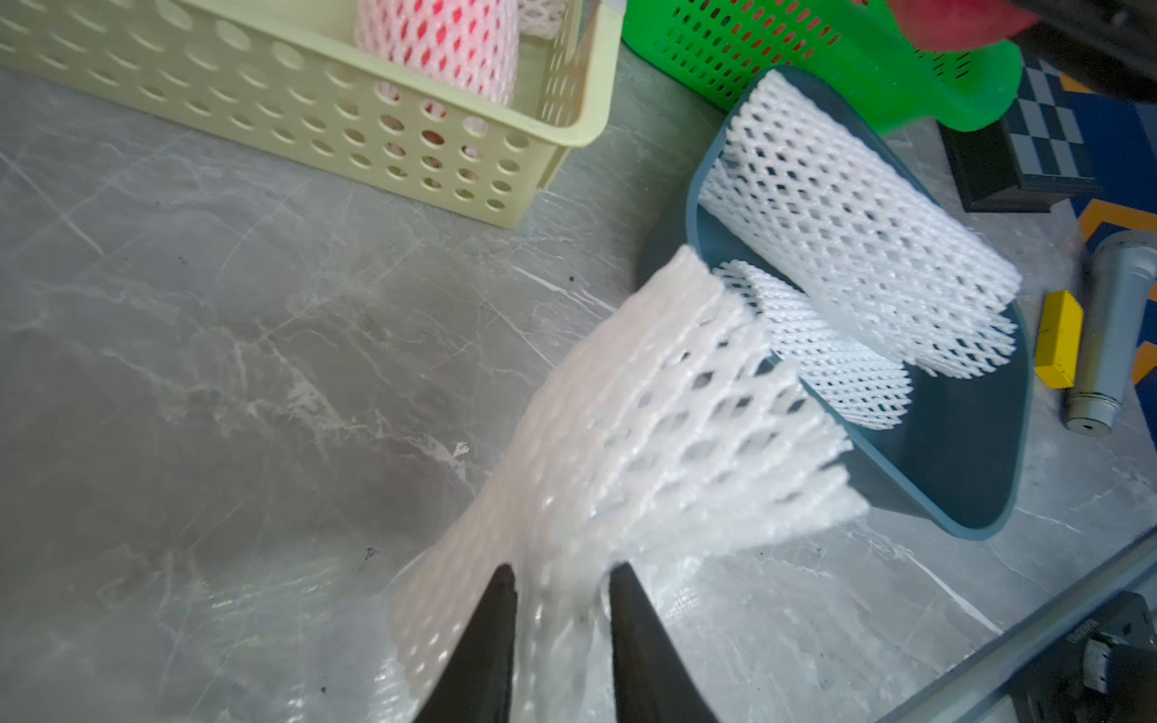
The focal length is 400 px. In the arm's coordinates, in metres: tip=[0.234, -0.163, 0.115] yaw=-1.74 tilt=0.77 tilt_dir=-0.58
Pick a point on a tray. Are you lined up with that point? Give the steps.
Tray: pixel (964, 450)
Spot straight below the gripper: (565, 584)
Gap right in the image: about 0.301 m
Gap up in the image: about 0.028 m
Image right, in the arm's axes = (cos(yaw), sin(yaw)) = (cos(-1.74), sin(-1.74)) = (-0.168, -0.986)
Image up, in the arm's axes = (-sin(yaw), cos(yaw)) = (0.986, -0.168)
Move = gap right * image right + gap up * image up = 0.301 * (-0.168, -0.986) + 0.028 * (0.986, -0.168) = (-0.023, -0.301) m
New position = tip + move = (0.234, -0.163) + (-0.023, -0.301) = (0.211, -0.464) m
Length of the move = sqrt((-0.023)^2 + (-0.301)^2) = 0.302 m
Lined up (within 0.02 m)? 0.302 >= 0.02, so no
